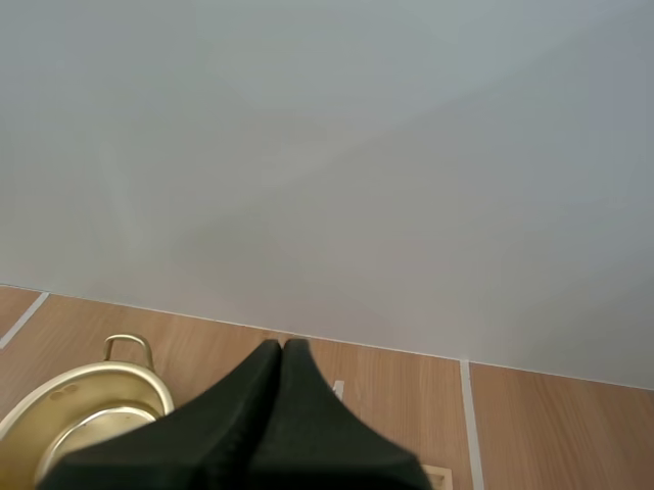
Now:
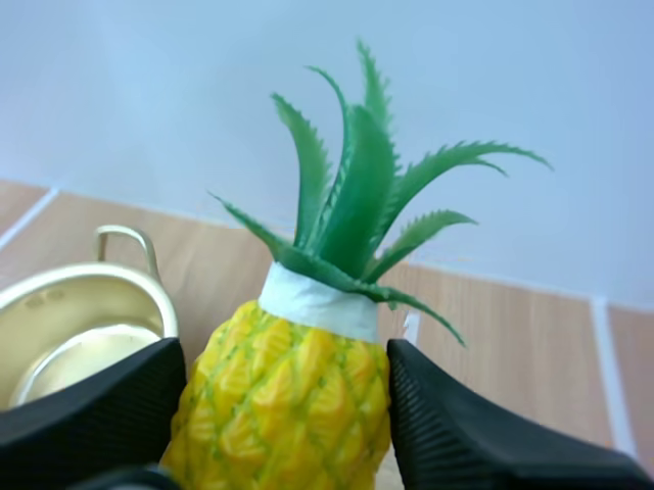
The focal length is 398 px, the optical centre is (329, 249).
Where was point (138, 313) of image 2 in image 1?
[137, 397]
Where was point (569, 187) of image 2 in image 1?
[427, 294]
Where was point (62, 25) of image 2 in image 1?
[85, 194]
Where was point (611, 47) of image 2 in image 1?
[429, 231]
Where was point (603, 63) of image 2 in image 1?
[427, 237]
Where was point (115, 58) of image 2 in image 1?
[122, 214]
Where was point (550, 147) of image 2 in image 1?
[411, 274]
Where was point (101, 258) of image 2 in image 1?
[108, 357]
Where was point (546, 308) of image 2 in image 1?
[430, 368]
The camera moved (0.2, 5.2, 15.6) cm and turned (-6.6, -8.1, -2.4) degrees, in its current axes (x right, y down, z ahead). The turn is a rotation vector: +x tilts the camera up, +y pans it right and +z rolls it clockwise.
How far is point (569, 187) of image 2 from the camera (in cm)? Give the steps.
Same point in image 1: (427, 294)
Lens distortion: small
With the camera's turn undone = (427, 294) rotated by (6.6, 8.1, 2.4) degrees = (487, 254)
Shift in x = 487 − 569 = -82 px
Pixels from centre = 487 − 329 = 158 px
Depth = (focal length × move right − pixels from centre × move ahead) / shift = (398 × 0.2 − 158 × 15.6) / (-82) = (79.6 − 2464.8) / (-82) = -2385.2 / (-82) = 29.1 cm
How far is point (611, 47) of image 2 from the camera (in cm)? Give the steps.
Same point in image 1: (429, 231)
Lens distortion: small
With the camera's turn undone = (429, 231) rotated by (6.6, 8.1, 2.4) degrees = (495, 188)
Shift in y = 188 − 47 = 141 px
Pixels from centre = 188 − 249 = -61 px
Depth = (focal length × move down − pixels from centre × move ahead) / shift = (398 × 5.2 − (-61) × 15.6) / 141 = (2069.6 − (-951.6)) / 141 = 3021.2 / 141 = 21.4 cm
